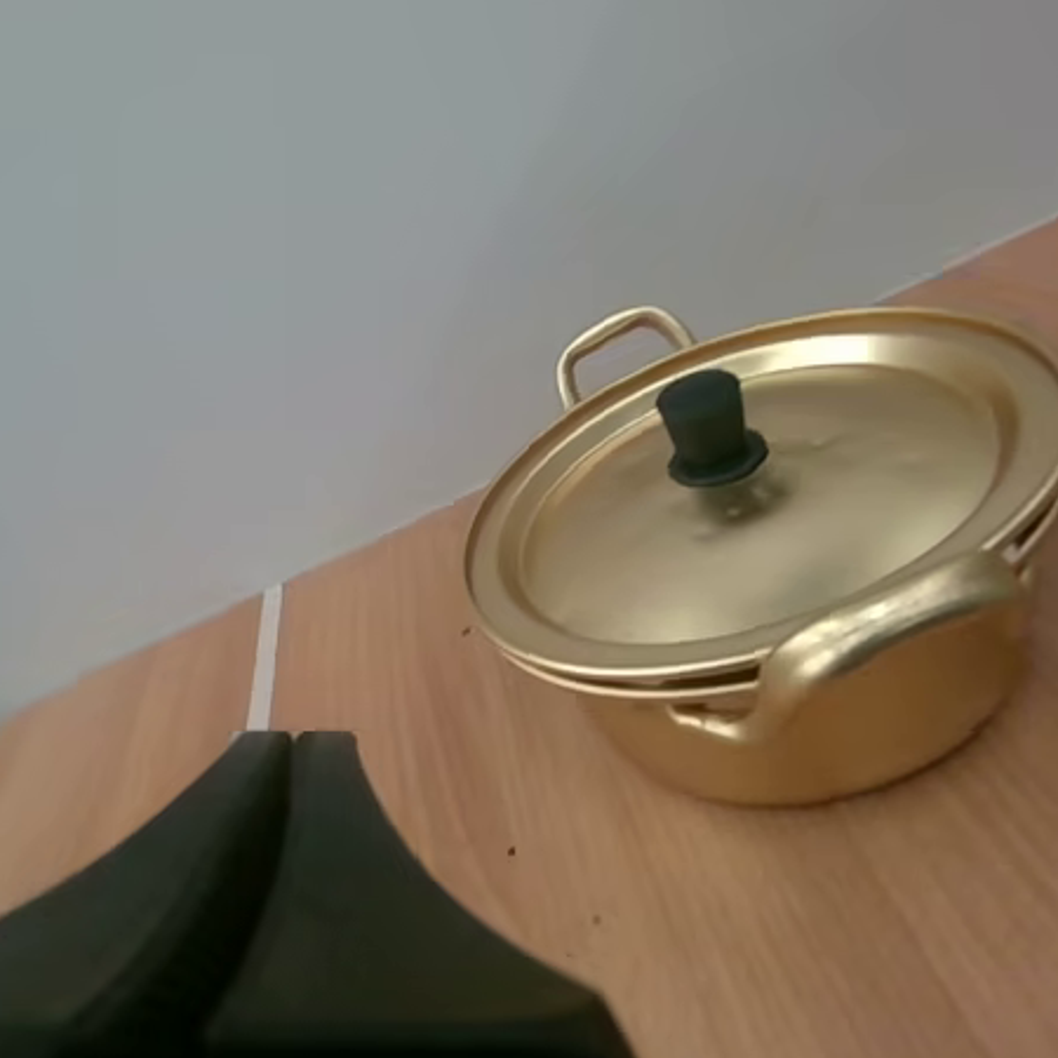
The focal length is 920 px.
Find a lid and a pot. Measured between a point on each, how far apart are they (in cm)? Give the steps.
Lid: at (652, 544), depth ≈ 25.4 cm
Pot: at (762, 548), depth ≈ 23.1 cm
Gap across the image ≈ 2.2 cm
Depth gap = 25.4 - 23.1 = 2.3 cm
Distance = √(gap across the image² + depth gap²) = √(2.2² + 2.3²) = 3.2 cm
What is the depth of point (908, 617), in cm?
16.8
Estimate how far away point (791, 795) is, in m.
0.24
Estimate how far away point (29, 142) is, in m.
0.39
